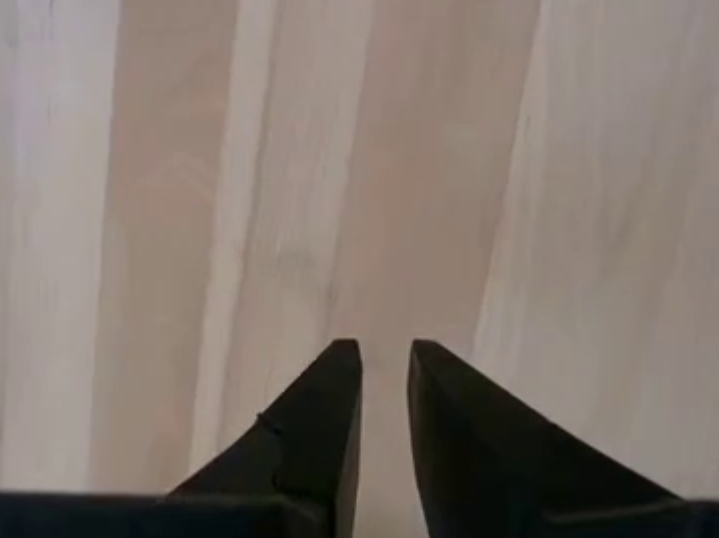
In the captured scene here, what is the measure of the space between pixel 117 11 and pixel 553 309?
180mm

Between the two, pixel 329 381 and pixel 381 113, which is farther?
pixel 381 113

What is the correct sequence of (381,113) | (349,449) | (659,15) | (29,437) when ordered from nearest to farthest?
(349,449) < (659,15) < (381,113) < (29,437)

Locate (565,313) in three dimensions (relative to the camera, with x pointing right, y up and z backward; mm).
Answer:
(59, -13, -191)

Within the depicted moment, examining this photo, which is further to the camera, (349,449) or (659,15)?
(659,15)

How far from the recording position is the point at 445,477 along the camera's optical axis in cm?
8.4

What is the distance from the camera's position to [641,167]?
7.05 inches

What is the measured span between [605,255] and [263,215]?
0.11m

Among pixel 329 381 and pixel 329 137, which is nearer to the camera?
pixel 329 381

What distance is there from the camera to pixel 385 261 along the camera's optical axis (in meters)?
0.21

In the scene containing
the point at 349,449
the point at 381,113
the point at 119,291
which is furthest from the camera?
the point at 119,291

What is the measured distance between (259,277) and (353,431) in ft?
0.48

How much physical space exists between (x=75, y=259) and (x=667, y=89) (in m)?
0.21

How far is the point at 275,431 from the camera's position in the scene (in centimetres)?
7.2

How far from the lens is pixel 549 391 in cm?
19.6

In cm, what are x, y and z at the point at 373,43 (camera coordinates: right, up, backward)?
(0.4, 6.9, -19.7)

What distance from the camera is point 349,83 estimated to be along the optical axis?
0.662 feet

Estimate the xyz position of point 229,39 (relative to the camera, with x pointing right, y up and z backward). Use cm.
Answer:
(-4.4, 7.7, -21.3)

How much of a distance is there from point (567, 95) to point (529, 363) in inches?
3.07

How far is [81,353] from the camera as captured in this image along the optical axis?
0.25 meters

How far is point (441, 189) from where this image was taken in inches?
7.78

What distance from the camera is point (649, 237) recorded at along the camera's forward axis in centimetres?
18.1

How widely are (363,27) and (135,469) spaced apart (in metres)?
0.19
